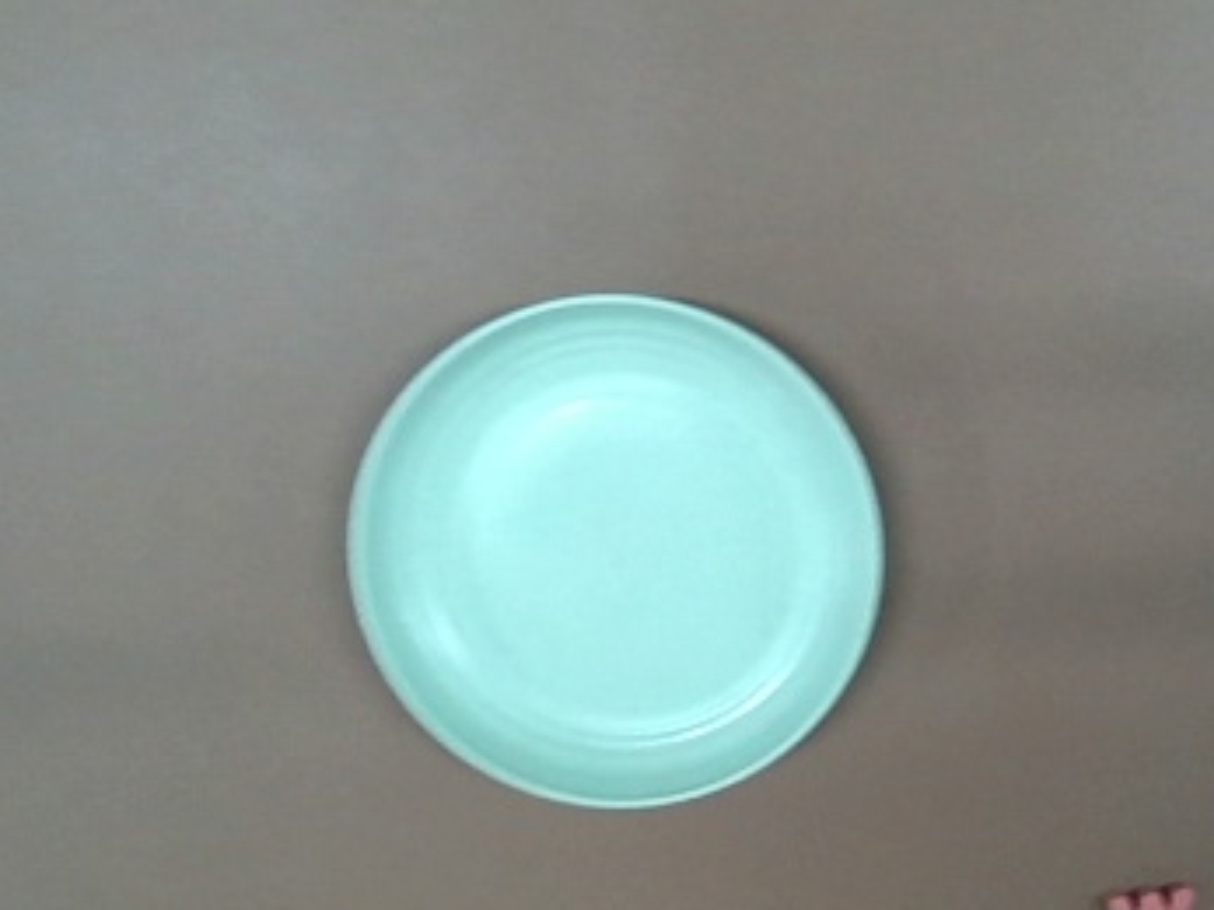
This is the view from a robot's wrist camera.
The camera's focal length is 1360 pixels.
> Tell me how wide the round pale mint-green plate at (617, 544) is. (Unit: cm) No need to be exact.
20 centimetres
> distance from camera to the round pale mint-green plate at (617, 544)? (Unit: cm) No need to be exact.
54 centimetres
